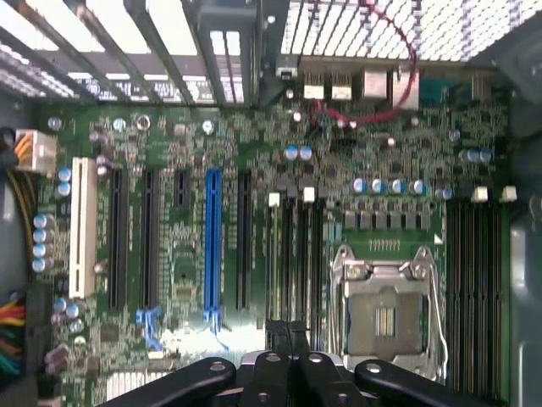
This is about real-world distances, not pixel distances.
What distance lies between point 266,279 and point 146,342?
8.9 cm

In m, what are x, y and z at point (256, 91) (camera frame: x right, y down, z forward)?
(-0.008, -0.069, 0.198)

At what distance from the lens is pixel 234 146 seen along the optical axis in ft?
0.735

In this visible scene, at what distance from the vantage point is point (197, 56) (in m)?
0.153

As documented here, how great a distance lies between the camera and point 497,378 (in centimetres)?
22.7

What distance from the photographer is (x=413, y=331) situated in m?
0.225

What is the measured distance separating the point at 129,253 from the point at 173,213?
0.126 ft

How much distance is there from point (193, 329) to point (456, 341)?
17.9 centimetres

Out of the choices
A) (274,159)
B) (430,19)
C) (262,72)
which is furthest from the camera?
(274,159)

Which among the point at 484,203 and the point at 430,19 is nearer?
the point at 430,19

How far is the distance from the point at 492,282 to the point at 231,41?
227 millimetres

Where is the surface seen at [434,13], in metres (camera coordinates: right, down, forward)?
(0.074, -0.087, 0.148)

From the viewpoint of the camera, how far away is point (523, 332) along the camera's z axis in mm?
223

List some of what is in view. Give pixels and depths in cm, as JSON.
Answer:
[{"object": "empty processor socket", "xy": [383, 319], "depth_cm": 22.3}]

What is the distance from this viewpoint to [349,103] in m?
0.221

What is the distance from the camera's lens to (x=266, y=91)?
0.727 ft

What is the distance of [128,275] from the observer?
217 millimetres
